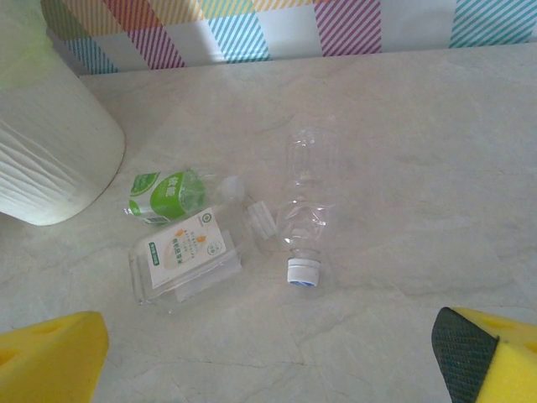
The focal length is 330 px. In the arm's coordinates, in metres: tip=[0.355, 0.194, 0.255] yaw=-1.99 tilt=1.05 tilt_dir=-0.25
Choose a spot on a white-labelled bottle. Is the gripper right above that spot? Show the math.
White-labelled bottle: at (186, 256)
Spot straight below the gripper: (348, 383)
Gap right in the picture ≈ -0.145 m
Gap up in the picture ≈ 0.118 m
Picture right, in the arm's axes = (cos(yaw), sin(yaw)) = (cos(-1.99), sin(-1.99)) = (-0.407, -0.913)
Picture up, in the arm's axes = (-sin(yaw), cos(yaw)) = (0.913, -0.407)
Move = gap right × picture right + gap up × picture up = -0.145 × (-0.407, -0.913) + 0.118 × (0.913, -0.407) = (0.167, 0.084) m
Target = tip + move = (0.355, 0.194) + (0.167, 0.084) = (0.522, 0.278) m
Length of the move = √(0.167² + 0.084²) = 0.187 m
Lined up (within 0.02 m)? 0.187 ≥ 0.02, so no
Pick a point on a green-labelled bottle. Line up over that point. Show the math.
Green-labelled bottle: at (163, 196)
Spot straight below the gripper: (348, 383)
Gap right in the picture ≈ -0.183 m
Gap up in the picture ≈ 0.197 m
Picture right, in the arm's axes = (cos(yaw), sin(yaw)) = (cos(-1.99), sin(-1.99)) = (-0.407, -0.913)
Picture up, in the arm's axes = (-sin(yaw), cos(yaw)) = (0.913, -0.407)
Move = gap right × picture right + gap up × picture up = -0.183 × (-0.407, -0.913) + 0.197 × (0.913, -0.407) = (0.254, 0.087) m
Target = tip + move = (0.355, 0.194) + (0.254, 0.087) = (0.609, 0.281) m
Length of the move = √(0.254² + 0.087²) = 0.268 m
Lined up before the move (within 0.02 m)? 0.268 ≥ 0.02, so no
